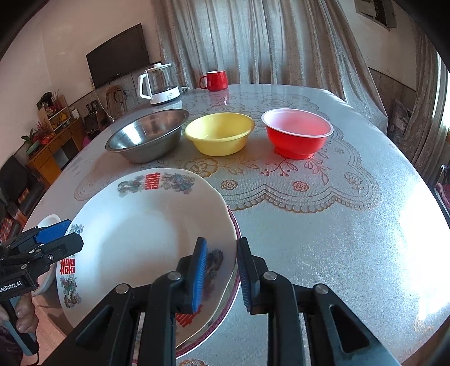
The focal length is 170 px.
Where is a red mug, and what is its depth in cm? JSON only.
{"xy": [215, 80], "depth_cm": 59.6}
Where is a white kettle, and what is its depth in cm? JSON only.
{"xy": [160, 84], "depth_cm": 56.3}
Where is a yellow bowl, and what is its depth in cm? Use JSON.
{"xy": [221, 132], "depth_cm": 31.2}
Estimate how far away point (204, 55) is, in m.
1.347
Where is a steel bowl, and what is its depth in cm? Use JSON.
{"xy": [148, 135], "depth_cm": 33.7}
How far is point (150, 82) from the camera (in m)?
0.539
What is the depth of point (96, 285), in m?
0.130
